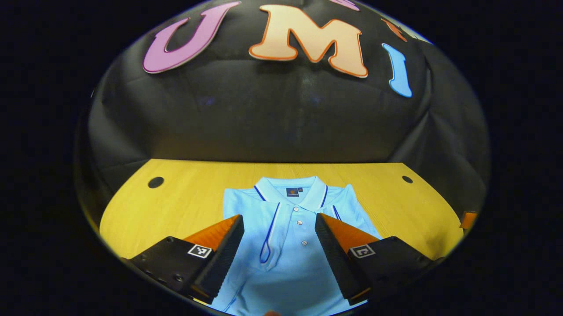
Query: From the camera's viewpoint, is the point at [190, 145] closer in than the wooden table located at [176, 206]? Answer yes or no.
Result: No.
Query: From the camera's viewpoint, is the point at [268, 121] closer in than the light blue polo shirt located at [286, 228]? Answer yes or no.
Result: No.
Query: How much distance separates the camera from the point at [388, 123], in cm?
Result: Around 36.4 centimeters.
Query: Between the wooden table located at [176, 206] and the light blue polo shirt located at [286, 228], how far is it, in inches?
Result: Around 8.7 inches.
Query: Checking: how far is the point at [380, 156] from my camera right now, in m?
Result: Around 0.445 meters.
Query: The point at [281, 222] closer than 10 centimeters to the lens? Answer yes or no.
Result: No.
